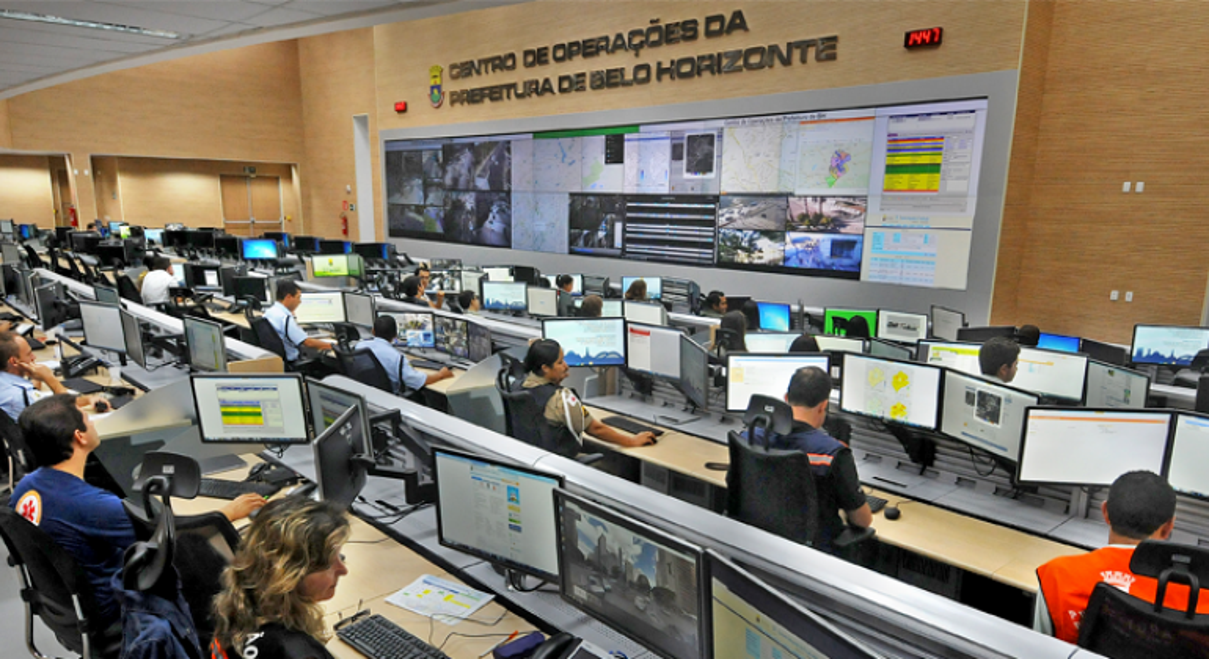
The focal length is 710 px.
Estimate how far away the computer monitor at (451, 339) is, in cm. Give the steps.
Edge pixels: (451, 317), (451, 355)
Actual span ~ 30.2 cm
Span in pixels = 355 - 317 = 38 px
Depth = focal length * actual span / span in pixels = 710 * 30.2 / 38 = 564.3 cm
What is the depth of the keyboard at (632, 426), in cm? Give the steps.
Edge pixels: (604, 417), (660, 436)
Actual span ~ 34.6 cm
Span in pixels = sqrt((660 - 604)**2 + (436 - 417)**2) = 59 px
Depth = focal length * actual span / span in pixels = 710 * 34.6 / 59 = 416.4 cm
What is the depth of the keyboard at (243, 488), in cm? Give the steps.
Edge pixels: (200, 484), (280, 490)
Actual span ~ 35.1 cm
Span in pixels = sqrt((280 - 200)**2 + (490 - 484)**2) = 80 px
Depth = focal length * actual span / span in pixels = 710 * 35.1 / 80 = 311.5 cm
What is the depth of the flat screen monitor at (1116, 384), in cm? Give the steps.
Edge pixels: (1084, 384), (1149, 384)
Actual span ~ 35.4 cm
Span in pixels = 1149 - 1084 = 65 px
Depth = focal length * actual span / span in pixels = 710 * 35.4 / 65 = 386.7 cm
